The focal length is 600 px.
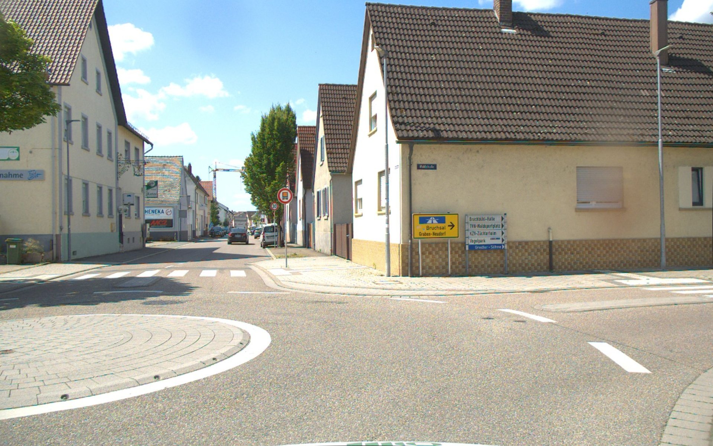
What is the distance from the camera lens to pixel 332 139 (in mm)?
32377

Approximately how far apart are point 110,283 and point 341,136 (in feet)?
57.9

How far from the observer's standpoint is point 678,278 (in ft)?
52.8

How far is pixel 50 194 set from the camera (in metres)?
27.8

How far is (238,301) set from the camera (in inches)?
481

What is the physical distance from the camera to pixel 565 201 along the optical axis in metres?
18.5

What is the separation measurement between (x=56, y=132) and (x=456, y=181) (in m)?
20.0

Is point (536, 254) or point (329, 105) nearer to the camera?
point (536, 254)

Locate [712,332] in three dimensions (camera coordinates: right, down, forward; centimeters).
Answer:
(494, 151, 845)

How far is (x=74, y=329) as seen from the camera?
830 cm

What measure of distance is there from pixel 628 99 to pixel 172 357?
18367 mm

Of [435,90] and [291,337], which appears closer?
[291,337]

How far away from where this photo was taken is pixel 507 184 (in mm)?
18095

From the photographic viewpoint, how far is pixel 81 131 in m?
31.3

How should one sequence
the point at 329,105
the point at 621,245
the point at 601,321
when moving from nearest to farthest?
the point at 601,321, the point at 621,245, the point at 329,105

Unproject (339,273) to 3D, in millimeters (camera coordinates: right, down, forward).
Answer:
(-732, 1664, 19261)

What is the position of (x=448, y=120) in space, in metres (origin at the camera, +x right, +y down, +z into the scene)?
(2.58, -2.81, 17.93)

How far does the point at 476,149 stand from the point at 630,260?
6070 mm

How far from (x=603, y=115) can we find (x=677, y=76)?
4.34 m

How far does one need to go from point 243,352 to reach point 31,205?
25129mm

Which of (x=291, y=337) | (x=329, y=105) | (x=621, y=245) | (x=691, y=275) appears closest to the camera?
(x=291, y=337)

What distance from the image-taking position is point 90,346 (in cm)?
706

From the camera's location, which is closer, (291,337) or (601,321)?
(291,337)
